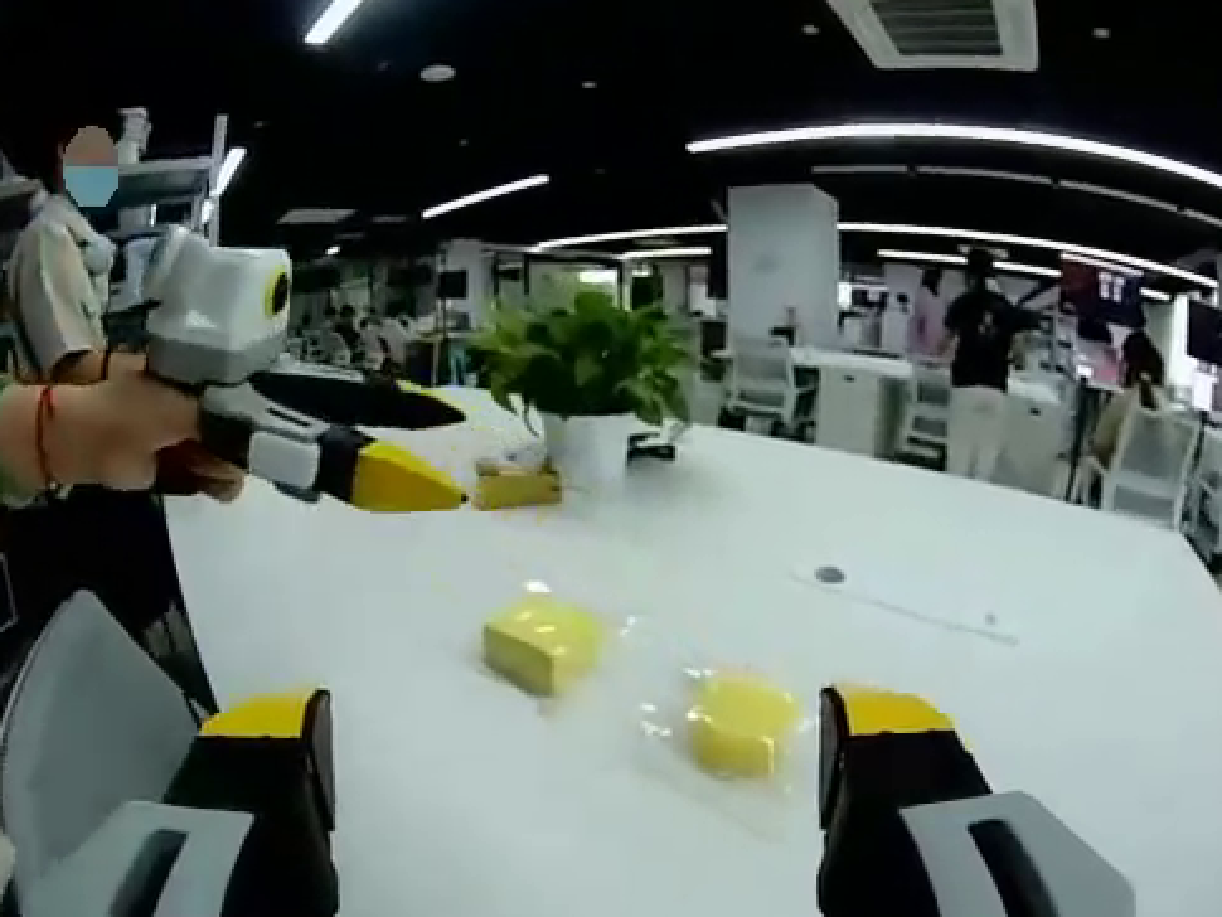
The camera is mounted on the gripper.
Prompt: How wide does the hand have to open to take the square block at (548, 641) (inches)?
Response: Approx. 3.7 inches

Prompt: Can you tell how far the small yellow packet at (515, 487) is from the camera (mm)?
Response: Approx. 807 millimeters

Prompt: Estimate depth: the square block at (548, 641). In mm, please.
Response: Approx. 420 millimeters

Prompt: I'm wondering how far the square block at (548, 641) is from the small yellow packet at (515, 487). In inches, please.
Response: Approx. 16.1 inches

